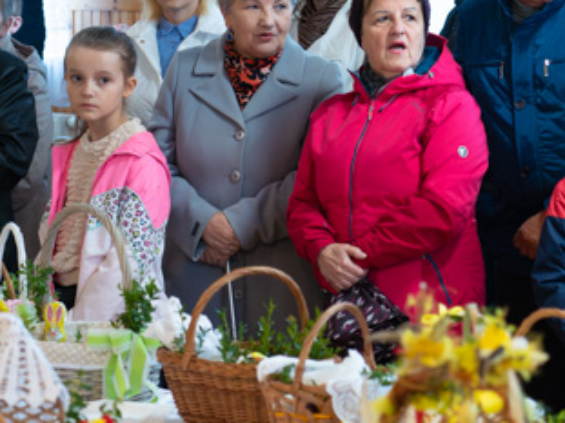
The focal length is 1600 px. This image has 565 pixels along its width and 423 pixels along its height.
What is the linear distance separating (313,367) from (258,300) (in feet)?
4.29

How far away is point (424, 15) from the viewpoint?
3769 mm

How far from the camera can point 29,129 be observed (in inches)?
184

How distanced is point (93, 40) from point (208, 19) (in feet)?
3.02

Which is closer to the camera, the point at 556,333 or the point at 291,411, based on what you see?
the point at 291,411

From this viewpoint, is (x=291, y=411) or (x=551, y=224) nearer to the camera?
(x=291, y=411)

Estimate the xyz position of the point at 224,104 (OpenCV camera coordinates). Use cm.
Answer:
(-14, -27, 402)

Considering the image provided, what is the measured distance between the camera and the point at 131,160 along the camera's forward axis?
3788 mm

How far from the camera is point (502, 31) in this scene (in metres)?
3.85

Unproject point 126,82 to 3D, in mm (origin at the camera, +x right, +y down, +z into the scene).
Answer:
(-376, -313, 3943)

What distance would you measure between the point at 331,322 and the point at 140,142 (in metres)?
0.77

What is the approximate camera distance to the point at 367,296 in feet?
11.8

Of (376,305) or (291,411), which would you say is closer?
(291,411)

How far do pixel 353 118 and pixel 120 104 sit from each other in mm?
576

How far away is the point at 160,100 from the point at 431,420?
2085 millimetres

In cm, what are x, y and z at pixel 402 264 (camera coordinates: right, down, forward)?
(28, 12, 368)

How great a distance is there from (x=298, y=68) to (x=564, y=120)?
709 mm

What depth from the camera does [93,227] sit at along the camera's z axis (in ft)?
12.0

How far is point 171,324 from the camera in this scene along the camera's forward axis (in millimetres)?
3018

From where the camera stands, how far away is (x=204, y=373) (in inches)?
112

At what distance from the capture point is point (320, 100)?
13.2ft
